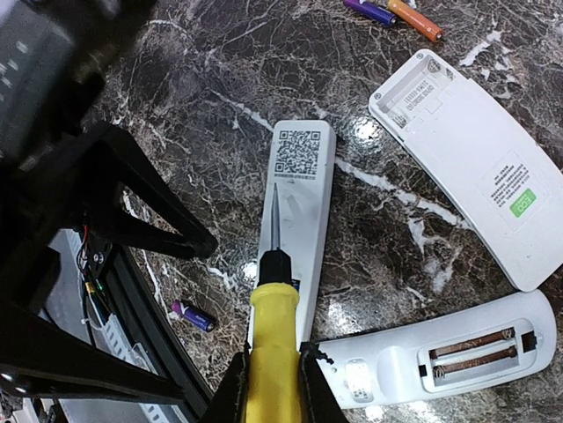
Input: In terms of distance to the camera, which is greater: the surface at <388, 24> or the surface at <154, 313>?
Output: The surface at <154, 313>
Input: Tell me if the surface at <346, 186> is farther away than the surface at <435, 311>.
Output: Yes
Input: How far off is the surface at <102, 341> from the surface at <275, 52>?
Output: 37.7 cm
Input: how far away is the surface at <435, 311> from the surface at <388, 24>
Output: 17.7 cm
Input: Depth to the surface at <369, 240>, please.
Output: 16.7 cm
Input: Compare the surface at <102, 341> with the surface at <275, 52>: which one is closer to the camera?
Output: The surface at <275, 52>
